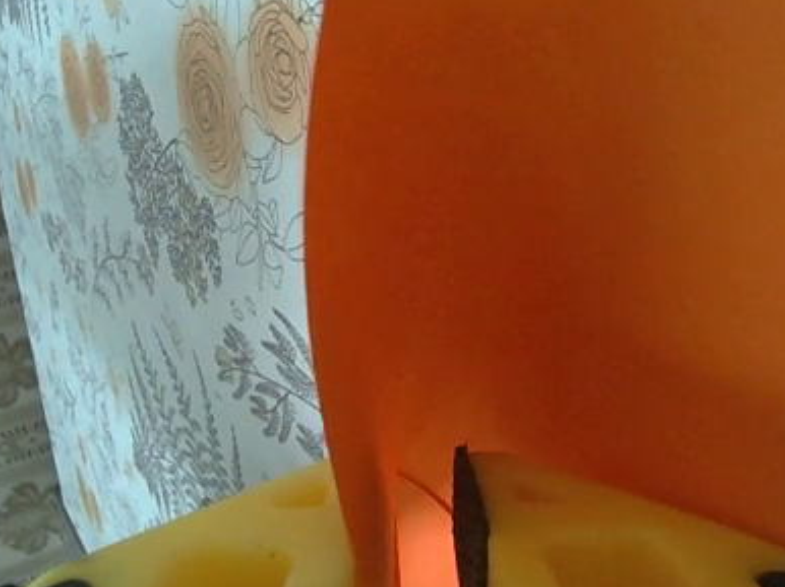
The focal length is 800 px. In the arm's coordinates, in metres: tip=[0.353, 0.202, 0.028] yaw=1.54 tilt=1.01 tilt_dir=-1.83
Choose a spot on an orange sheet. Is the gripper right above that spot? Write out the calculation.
Orange sheet: pixel (682, 222)
Spot straight below the gripper: (422, 487)
Gap right in the picture ~ 0.024 m
Gap up in the picture ~ 0.036 m
Picture right, in the arm's axes = (cos(yaw), sin(yaw)) = (cos(1.54), sin(1.54)) = (0.031, 1.000)
Picture up, in the arm's axes = (-sin(yaw), cos(yaw)) = (-1.000, 0.031)
Move = gap right * picture right + gap up * picture up = 0.024 * (0.031, 1.000) + 0.036 * (-1.000, 0.031) = (-0.035, 0.025) m
Goal = tip + move = (0.353, 0.202) + (-0.035, 0.025) = (0.318, 0.227) m
Length of the move = sqrt((-0.035)**2 + 0.025**2) = 0.043 m
Lined up (within 0.02 m)? 0.043 >= 0.02, so no
